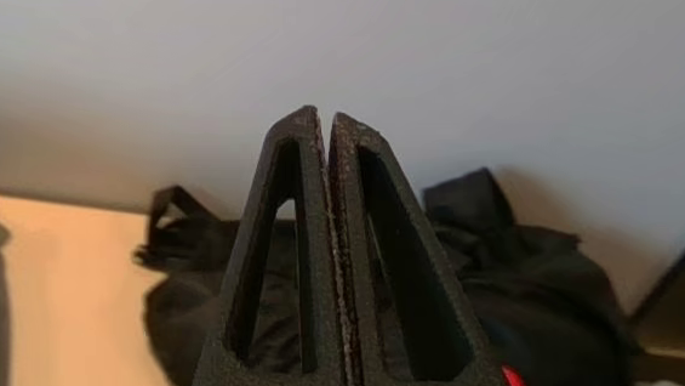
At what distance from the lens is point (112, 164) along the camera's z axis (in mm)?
843

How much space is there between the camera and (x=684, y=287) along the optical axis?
1.025 m

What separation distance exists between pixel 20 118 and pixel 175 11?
0.226m

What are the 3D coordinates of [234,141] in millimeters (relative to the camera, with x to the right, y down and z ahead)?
(-113, -54, 817)

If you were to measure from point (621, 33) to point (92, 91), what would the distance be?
50.1 centimetres

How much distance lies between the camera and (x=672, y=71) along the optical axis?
2.484ft

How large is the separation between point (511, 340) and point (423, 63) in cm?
26.5

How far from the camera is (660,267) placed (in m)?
0.985

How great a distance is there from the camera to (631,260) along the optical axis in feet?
3.197

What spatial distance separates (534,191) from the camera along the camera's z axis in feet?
2.884

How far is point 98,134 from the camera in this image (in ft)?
2.662

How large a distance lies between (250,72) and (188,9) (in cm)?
8.9

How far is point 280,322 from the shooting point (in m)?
0.721

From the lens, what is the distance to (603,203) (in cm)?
89.4

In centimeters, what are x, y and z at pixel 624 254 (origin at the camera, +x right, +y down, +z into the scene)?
(32.9, 7.1, 96.6)

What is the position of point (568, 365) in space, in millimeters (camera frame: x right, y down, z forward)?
(203, 156, 746)

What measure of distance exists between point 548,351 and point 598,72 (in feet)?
0.859

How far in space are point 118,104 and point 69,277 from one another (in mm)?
192
